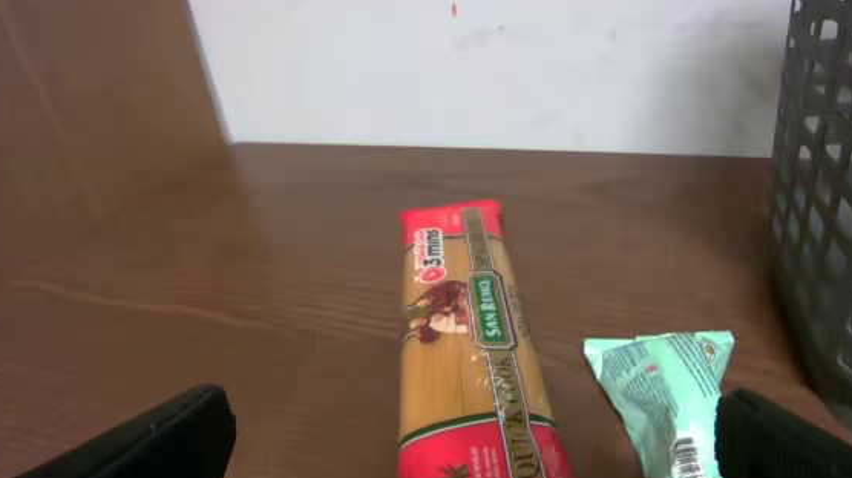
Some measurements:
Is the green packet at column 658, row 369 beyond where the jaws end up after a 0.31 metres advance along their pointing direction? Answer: No
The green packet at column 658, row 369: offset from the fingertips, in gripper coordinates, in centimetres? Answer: 9.8 centimetres right / 10.5 centimetres down / 13.3 centimetres forward
